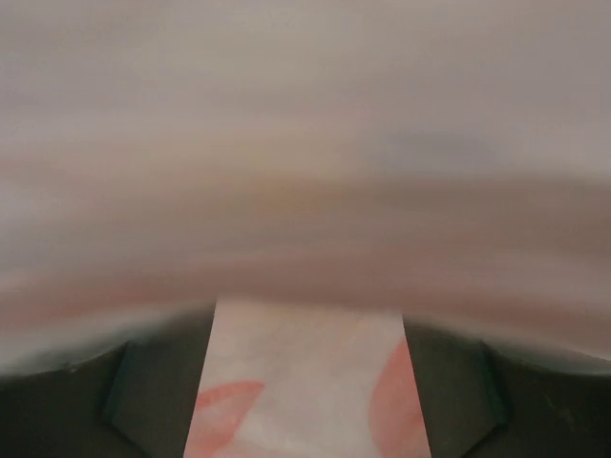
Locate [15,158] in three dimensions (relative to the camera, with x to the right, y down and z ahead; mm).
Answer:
(-194, -47, 279)

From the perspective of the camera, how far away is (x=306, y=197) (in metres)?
0.24

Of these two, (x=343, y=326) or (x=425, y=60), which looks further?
(x=425, y=60)

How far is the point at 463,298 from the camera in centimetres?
20.8

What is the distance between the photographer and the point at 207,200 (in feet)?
0.81

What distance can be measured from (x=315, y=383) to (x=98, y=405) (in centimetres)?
14.5

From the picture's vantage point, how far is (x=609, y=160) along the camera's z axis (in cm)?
22.0

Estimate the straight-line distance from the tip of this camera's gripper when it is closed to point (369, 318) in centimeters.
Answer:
7.2

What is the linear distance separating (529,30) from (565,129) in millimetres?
75

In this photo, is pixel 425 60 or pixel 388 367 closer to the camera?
pixel 388 367

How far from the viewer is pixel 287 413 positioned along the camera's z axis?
0.20 meters

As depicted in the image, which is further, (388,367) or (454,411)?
(388,367)

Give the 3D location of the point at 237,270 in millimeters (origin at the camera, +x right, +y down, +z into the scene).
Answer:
(-38, 23, 231)

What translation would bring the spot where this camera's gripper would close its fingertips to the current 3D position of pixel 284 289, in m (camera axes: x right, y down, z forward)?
(-0.011, 0.014, 0.073)

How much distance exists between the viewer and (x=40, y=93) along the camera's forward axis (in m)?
0.30

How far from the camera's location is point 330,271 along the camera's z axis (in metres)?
0.22

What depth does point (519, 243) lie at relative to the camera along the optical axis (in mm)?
212

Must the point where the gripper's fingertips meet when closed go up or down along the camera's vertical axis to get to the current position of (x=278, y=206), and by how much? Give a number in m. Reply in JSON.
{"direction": "up", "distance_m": 0.031}

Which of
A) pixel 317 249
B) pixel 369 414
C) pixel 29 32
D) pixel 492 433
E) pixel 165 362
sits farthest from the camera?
pixel 29 32

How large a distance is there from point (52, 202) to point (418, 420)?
246 mm

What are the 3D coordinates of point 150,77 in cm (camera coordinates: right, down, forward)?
(-10.7, -10.4, 28.6)

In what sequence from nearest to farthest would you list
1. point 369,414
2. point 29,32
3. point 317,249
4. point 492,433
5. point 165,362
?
1. point 492,433
2. point 165,362
3. point 369,414
4. point 317,249
5. point 29,32

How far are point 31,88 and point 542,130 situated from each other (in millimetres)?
342

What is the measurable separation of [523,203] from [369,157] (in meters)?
0.09

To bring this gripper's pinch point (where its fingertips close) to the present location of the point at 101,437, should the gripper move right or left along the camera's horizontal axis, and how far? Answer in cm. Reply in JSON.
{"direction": "left", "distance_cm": 3.4}

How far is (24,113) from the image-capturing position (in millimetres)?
292

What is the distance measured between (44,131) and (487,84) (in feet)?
0.95
